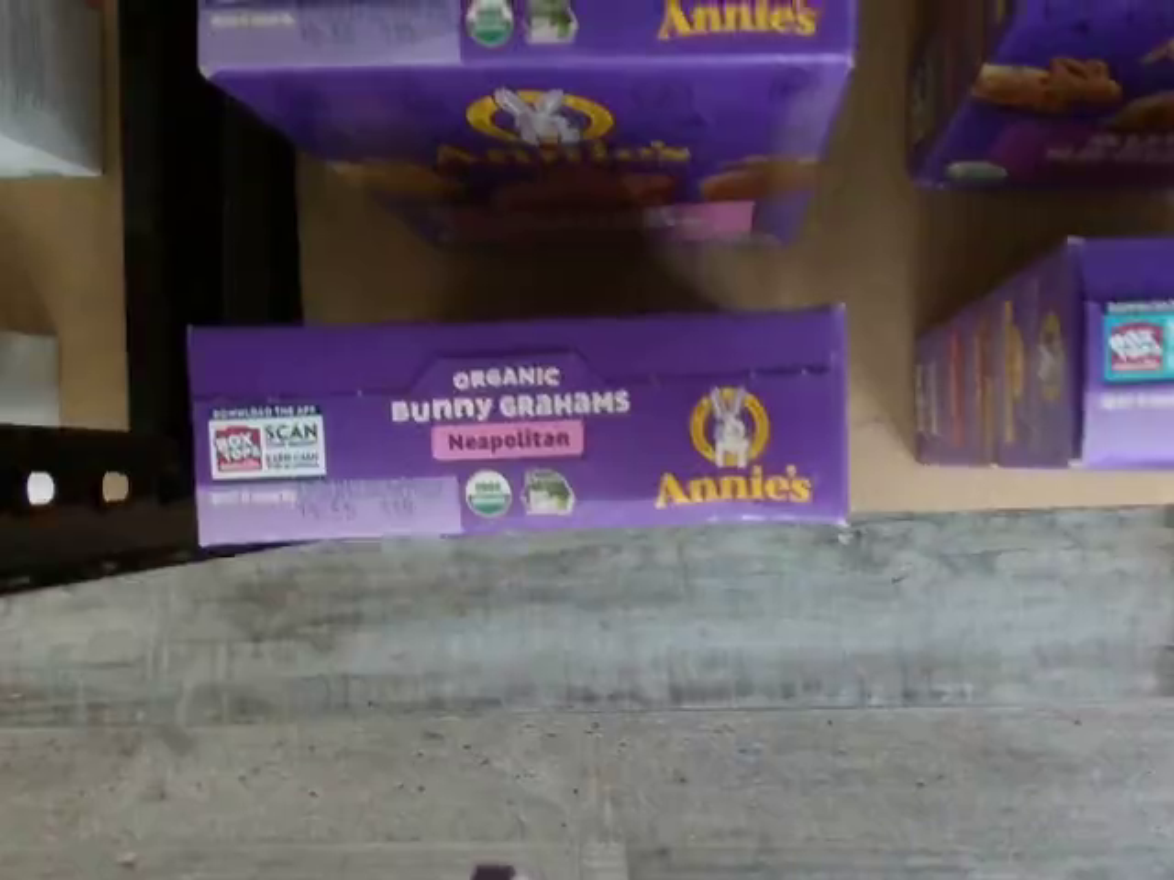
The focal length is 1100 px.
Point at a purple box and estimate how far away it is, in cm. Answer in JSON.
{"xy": [507, 120], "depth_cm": 26.2}
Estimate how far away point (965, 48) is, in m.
0.32
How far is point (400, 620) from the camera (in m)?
0.51
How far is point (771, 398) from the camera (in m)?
0.22
